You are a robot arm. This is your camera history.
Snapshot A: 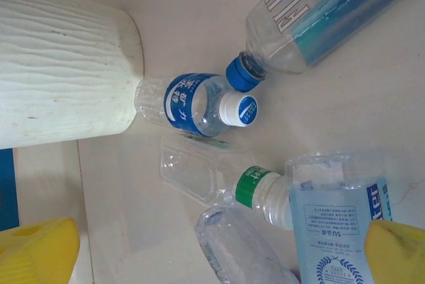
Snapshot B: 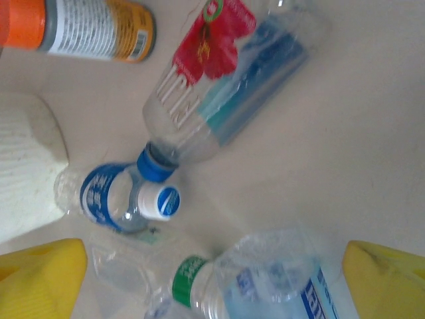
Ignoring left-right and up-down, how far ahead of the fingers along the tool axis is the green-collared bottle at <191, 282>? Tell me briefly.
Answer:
About 6.4 centimeters.
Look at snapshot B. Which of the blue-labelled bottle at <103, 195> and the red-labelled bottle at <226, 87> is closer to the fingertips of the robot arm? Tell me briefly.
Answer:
closer: the red-labelled bottle
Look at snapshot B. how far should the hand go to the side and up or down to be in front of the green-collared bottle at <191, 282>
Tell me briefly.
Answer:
Adjust 1.7 centimeters left and 9.7 centimeters down.
